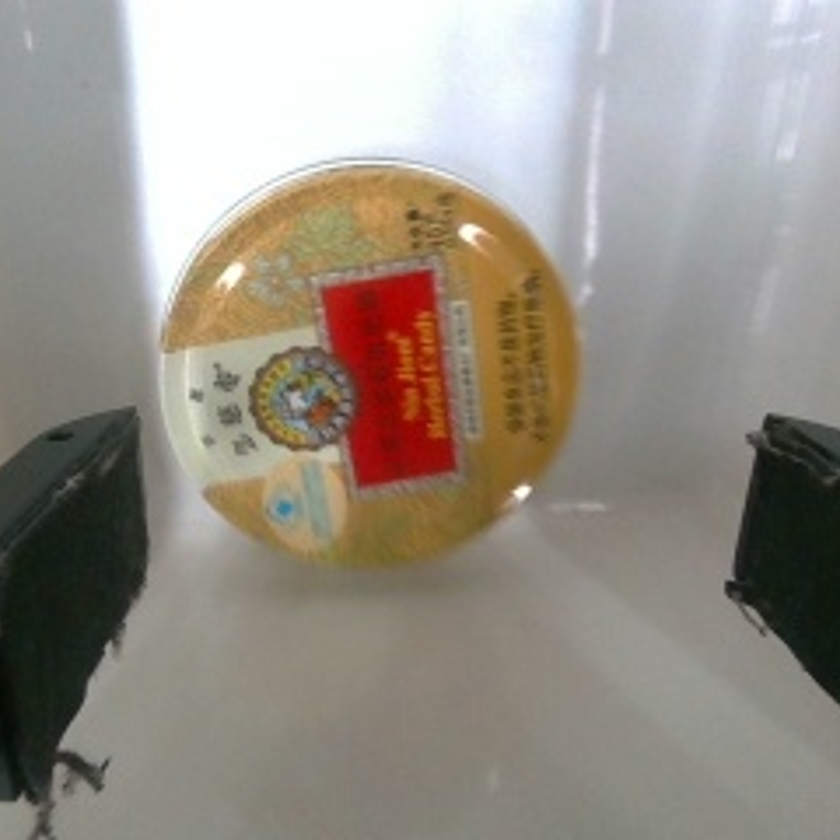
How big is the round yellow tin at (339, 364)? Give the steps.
Actual span ≈ 6.8 cm
Endpoints: (162, 364), (575, 364)
Span in pixels = 575 − 162 = 413 px
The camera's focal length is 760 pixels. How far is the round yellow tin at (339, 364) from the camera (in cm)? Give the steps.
Distance from the camera = focal length × actual span / span in pixels = 760 × 6.8 / 413 = 12.5 cm
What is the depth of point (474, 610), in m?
0.186
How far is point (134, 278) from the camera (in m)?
0.147
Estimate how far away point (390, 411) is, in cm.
12.8
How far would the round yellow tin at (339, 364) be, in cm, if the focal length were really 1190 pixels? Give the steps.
Distance from the camera = focal length × actual span / span in pixels = 1190 × 6.8 / 413 = 19.6 cm
